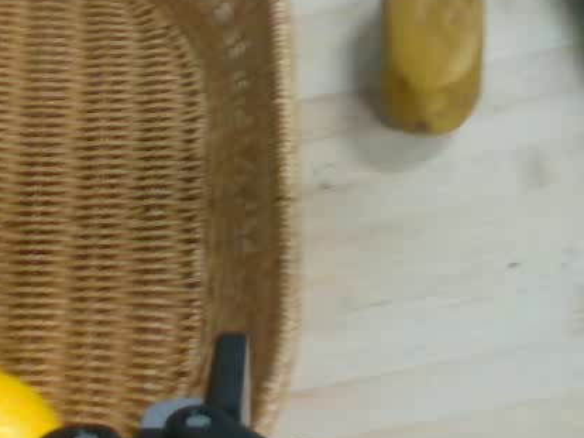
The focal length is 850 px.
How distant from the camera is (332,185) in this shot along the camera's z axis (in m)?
0.422

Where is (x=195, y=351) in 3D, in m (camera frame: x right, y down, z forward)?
(-0.045, 0.061, 0.396)

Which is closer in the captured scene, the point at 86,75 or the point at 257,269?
the point at 257,269

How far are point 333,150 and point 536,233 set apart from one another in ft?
0.349

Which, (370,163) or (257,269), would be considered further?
(370,163)

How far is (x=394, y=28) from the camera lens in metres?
0.391

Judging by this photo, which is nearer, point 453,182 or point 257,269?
point 257,269

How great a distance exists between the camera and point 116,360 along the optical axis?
0.396 metres

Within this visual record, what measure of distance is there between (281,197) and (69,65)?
0.540 ft

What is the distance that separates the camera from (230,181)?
0.412m

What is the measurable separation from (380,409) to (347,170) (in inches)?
4.59

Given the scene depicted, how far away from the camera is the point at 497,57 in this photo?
439 mm

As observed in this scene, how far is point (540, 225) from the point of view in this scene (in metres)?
0.413

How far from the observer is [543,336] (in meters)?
0.397

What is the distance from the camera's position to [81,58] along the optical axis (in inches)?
17.43

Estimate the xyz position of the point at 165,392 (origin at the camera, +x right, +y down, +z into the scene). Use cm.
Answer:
(-5.7, 7.9, 39.1)

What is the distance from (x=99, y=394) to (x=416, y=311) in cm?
15.1

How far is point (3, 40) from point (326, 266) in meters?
0.207

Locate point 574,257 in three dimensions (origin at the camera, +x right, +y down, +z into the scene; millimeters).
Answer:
(134, 18, 407)

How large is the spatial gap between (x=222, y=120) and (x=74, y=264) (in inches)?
3.96

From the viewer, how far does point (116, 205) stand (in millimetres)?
420
